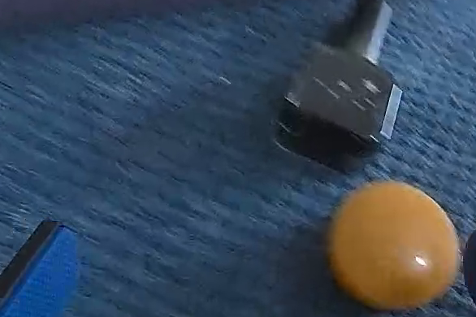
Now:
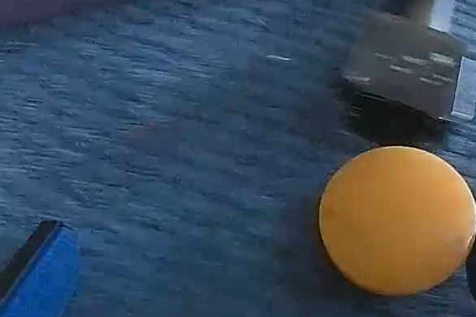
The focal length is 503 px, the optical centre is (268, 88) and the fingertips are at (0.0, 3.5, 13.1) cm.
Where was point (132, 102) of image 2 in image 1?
[95, 113]
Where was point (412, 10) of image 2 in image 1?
[349, 43]
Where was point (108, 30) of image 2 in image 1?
[72, 47]
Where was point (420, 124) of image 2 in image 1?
[349, 143]
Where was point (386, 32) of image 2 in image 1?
[324, 61]
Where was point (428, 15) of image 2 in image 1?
[365, 48]
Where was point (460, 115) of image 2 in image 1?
[386, 136]
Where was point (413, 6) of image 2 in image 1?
[351, 38]
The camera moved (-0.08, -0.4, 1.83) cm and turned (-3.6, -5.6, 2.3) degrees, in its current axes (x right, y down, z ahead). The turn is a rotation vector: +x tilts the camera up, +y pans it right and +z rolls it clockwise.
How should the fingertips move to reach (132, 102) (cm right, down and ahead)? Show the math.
Same point in image 1: (95, 113)
Lens distortion: too large to triangulate
Depth ≈ 14.1 cm
Right of the camera = (x − centre x) × depth / focal length = (132 − 268) × 14.1 / 503 = -3.8 cm
Down from the camera = (y − centre y) × depth / focal length = (102 − 88) × 14.1 / 503 = 0.4 cm
From the fingertips = (right, down, depth) − fingertips = (-3.8, 0.4, 14.1) − (0.0, 3.5, 13.1) = (-3.8, -3.1, 1.0) cm
Between the fingers? no
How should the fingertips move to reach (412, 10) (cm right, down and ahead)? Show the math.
Same point in image 1: (349, 43)
Lens distortion: too large to triangulate
Depth ≈ 15.5 cm
Right of the camera ≈ 4.6 cm
Down from the camera ≈ -2.5 cm
From the fingertips = (right, down, depth) − fingertips = (4.6, -2.5, 15.5) − (0.0, 3.5, 13.1) = (4.6, -6.0, 2.4) cm
Between the fingers? no
